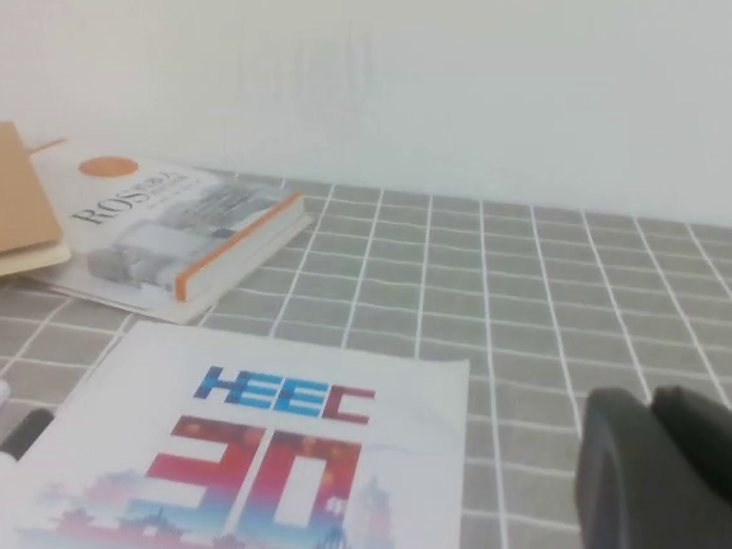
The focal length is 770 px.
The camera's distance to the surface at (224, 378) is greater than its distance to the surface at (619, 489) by 14.1 in.
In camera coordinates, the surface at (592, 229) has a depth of 28.4 in.
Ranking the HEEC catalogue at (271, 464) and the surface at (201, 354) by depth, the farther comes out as the surface at (201, 354).
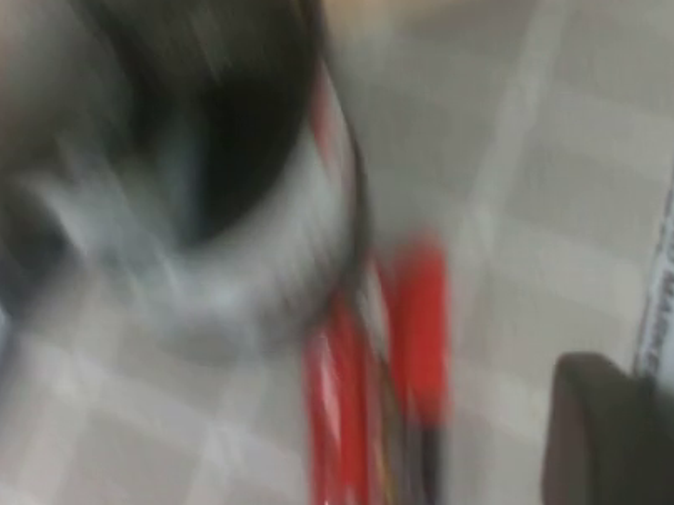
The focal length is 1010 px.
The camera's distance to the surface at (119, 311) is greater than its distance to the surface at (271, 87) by 3.8 in.
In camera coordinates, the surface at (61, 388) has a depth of 12.4 in.
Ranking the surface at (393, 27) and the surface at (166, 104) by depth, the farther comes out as the surface at (393, 27).
